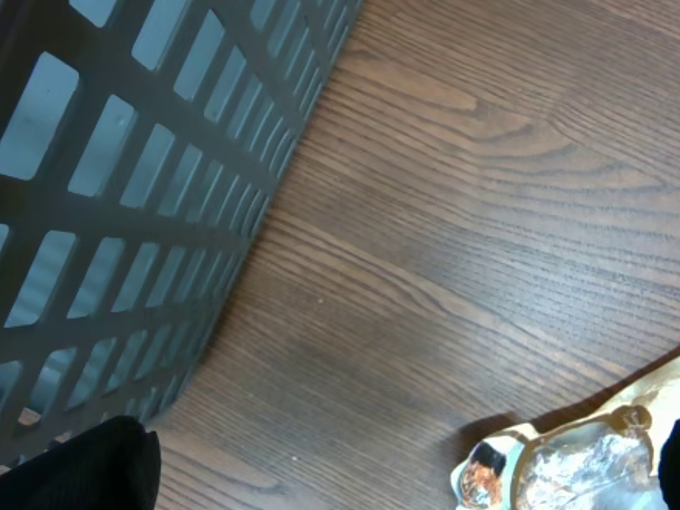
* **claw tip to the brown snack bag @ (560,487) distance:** 9.8 in.
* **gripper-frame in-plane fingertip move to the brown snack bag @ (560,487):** Right by 4.0 in, down by 7.0 in.
